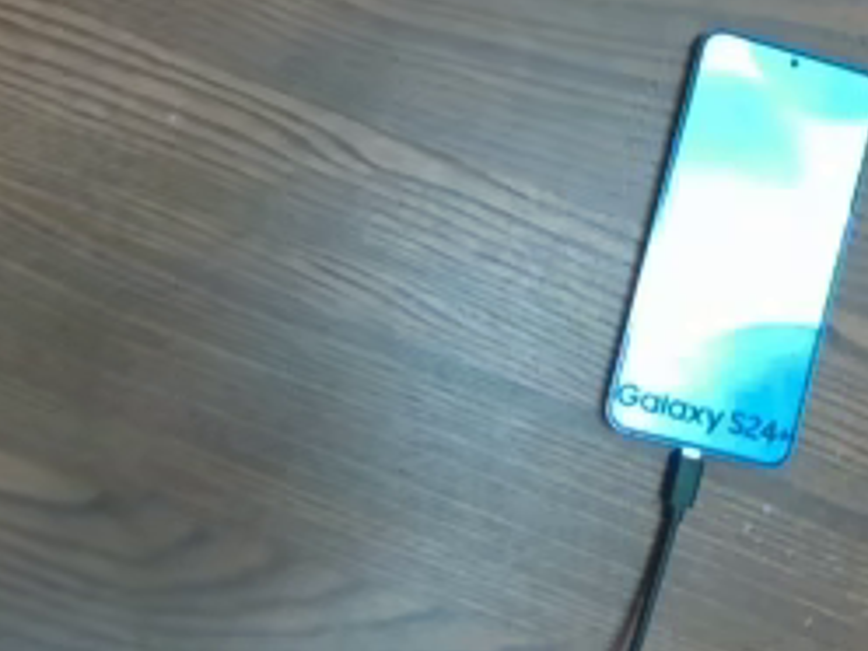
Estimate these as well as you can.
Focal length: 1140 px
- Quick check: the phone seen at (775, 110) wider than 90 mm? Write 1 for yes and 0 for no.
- 0
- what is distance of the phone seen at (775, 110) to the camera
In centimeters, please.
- It's roughly 43.2 cm from the lens.
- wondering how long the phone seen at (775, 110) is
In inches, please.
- 6.1 in.
